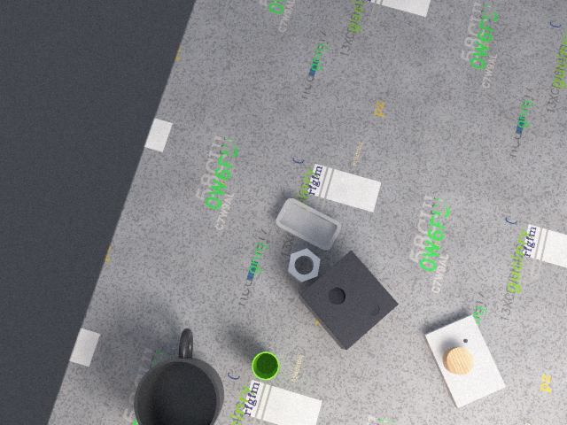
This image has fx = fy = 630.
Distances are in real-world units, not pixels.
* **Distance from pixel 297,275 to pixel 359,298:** 4 inches
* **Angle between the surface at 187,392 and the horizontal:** 0 deg
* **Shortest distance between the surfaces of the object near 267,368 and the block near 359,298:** 3 inches
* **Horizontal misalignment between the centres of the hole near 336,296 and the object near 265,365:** 5 inches
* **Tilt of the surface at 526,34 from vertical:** 90 deg
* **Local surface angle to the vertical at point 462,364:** 90 deg
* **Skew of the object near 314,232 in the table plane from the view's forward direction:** 64 deg
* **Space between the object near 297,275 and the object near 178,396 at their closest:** 6 inches
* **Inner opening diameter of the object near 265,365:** 1 inch
